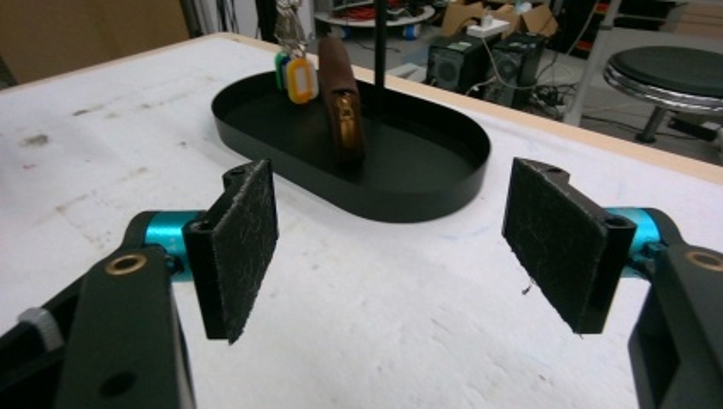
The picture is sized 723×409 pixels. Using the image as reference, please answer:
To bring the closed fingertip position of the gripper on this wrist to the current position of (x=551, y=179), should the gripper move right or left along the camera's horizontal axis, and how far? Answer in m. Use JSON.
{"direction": "right", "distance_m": 0.039}

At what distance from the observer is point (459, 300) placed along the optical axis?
227 millimetres

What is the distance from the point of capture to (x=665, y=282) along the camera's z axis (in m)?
0.07

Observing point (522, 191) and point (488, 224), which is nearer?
point (522, 191)

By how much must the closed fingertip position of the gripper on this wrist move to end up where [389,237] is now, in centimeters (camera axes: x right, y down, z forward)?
(1.2, 1.8, 15.6)

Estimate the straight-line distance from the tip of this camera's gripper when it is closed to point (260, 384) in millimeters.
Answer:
130

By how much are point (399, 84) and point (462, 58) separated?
1120 millimetres

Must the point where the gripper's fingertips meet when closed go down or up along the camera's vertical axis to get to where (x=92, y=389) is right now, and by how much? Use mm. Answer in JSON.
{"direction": "down", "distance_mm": 16}

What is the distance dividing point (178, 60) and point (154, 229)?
1.958ft

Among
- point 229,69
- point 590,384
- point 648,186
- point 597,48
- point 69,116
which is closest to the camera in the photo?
point 590,384

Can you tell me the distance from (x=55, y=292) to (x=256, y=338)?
0.14 meters

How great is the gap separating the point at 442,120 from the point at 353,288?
21.0 centimetres

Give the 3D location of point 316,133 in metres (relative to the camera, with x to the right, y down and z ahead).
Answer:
(-0.047, -0.073, 0.386)

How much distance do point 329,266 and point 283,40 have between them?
0.26 metres

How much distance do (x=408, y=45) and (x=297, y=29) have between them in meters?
2.53

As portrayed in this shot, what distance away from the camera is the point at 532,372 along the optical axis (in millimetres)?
192

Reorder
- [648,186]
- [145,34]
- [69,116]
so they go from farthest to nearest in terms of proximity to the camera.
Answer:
[145,34], [69,116], [648,186]

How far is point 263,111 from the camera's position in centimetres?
42.8

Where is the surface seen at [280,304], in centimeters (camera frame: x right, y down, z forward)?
(-4.9, 6.1, 22.6)

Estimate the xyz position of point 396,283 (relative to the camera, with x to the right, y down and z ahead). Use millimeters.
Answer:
(23, 51, 237)

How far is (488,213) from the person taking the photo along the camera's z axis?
288 millimetres

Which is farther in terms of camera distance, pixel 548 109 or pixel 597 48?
pixel 548 109

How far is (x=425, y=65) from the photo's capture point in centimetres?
231.3

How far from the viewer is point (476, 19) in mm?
1708

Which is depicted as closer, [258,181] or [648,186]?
[258,181]

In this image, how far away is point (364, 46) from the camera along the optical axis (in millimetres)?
2702

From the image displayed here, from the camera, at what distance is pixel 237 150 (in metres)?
0.36
